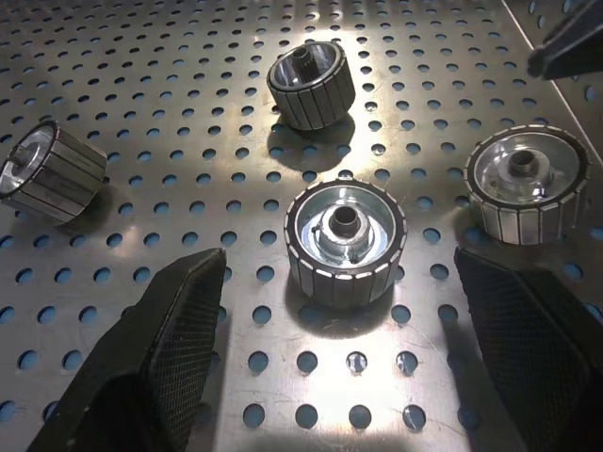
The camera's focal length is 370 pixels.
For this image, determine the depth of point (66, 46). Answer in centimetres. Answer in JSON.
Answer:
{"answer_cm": 23.2}
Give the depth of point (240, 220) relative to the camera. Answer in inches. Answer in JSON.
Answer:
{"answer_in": 5.7}
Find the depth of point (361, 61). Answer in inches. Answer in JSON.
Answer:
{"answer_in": 7.8}
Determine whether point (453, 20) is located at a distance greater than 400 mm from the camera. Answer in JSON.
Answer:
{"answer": false}
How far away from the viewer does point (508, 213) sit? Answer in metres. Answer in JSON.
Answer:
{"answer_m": 0.118}
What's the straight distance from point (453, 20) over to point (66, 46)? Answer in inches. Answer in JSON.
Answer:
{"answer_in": 9.5}
